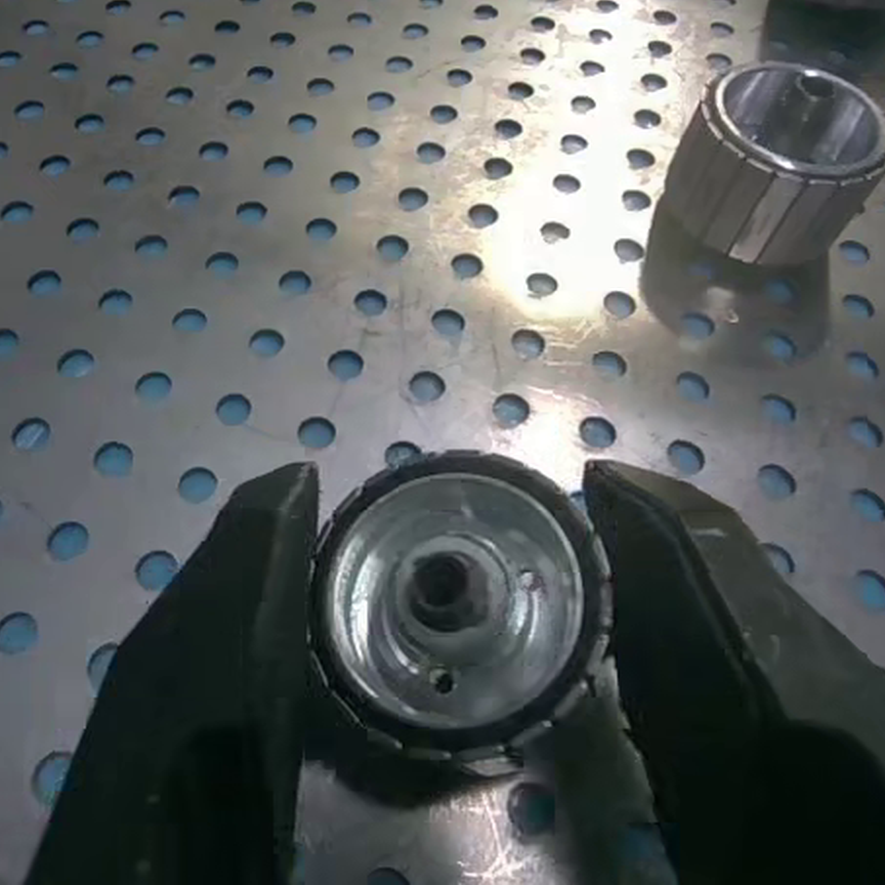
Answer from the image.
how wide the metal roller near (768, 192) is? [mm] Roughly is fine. 35 mm
